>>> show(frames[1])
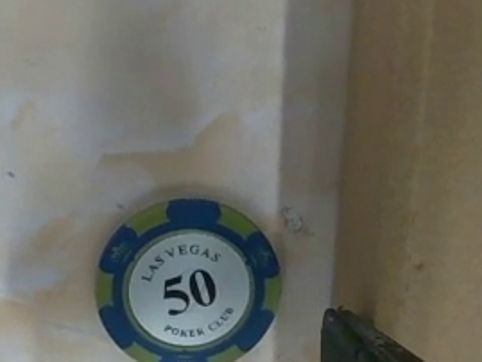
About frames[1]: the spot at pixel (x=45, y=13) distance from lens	14.8 centimetres
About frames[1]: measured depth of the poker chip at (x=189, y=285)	16.6 centimetres
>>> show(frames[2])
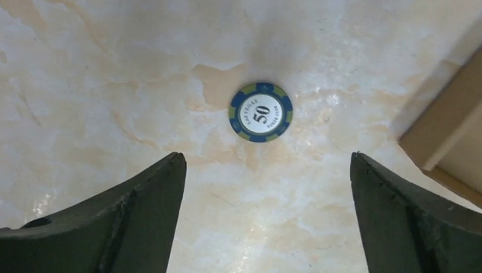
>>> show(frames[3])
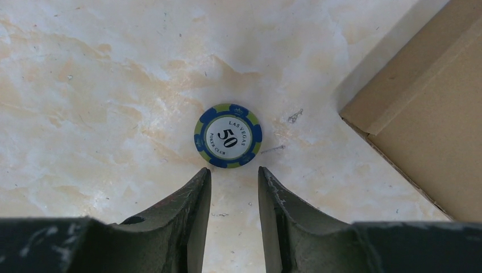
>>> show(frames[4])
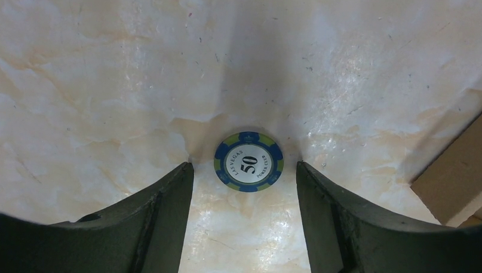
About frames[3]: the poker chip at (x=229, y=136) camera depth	14.2 centimetres
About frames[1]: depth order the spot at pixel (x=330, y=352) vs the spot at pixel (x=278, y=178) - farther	the spot at pixel (x=278, y=178)
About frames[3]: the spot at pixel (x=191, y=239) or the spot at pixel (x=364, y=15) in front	the spot at pixel (x=191, y=239)
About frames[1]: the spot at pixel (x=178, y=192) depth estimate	16.1 centimetres
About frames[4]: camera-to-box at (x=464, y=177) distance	12.4 centimetres
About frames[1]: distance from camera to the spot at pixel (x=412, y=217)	16.3 centimetres
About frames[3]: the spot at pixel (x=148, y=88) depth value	13.6 centimetres
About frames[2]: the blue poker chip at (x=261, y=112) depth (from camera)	20.4 centimetres
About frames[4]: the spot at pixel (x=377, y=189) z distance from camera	15.5 centimetres
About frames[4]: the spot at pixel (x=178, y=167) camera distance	13.3 centimetres
